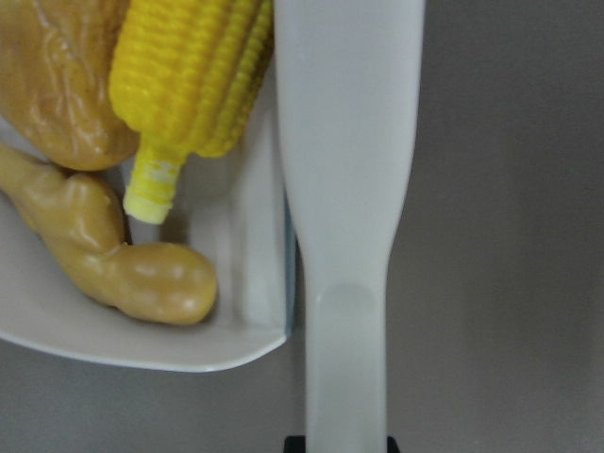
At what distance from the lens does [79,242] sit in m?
0.19

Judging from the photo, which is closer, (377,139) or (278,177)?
(377,139)

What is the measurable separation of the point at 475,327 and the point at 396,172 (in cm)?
10.0

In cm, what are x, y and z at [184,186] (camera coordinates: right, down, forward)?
(-5.4, -1.8, 19.9)

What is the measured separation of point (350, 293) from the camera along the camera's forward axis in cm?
11.3

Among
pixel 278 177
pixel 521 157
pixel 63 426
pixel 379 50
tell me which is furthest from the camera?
pixel 63 426

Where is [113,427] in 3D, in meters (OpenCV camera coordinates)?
(-0.103, 0.110, 0.236)

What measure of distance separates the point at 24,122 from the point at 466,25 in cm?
18.0

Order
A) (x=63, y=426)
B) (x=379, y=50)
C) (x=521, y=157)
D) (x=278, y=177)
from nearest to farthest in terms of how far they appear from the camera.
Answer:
(x=379, y=50) → (x=521, y=157) → (x=278, y=177) → (x=63, y=426)

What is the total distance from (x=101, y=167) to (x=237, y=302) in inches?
3.29

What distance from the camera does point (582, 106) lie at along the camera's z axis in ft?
0.51

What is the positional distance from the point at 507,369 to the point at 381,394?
0.285 ft

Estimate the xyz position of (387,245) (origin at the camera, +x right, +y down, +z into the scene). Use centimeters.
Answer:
(2.2, 0.5, 11.3)

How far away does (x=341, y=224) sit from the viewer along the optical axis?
0.365 feet

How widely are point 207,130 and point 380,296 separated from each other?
87mm

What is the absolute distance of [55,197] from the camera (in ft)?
0.63

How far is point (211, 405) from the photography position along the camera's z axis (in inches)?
8.44

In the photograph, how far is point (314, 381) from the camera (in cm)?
11.7

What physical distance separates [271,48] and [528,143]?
101 mm

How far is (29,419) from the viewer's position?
25.4 cm

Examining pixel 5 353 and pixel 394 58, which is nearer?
pixel 394 58

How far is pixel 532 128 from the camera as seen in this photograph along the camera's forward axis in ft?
0.53
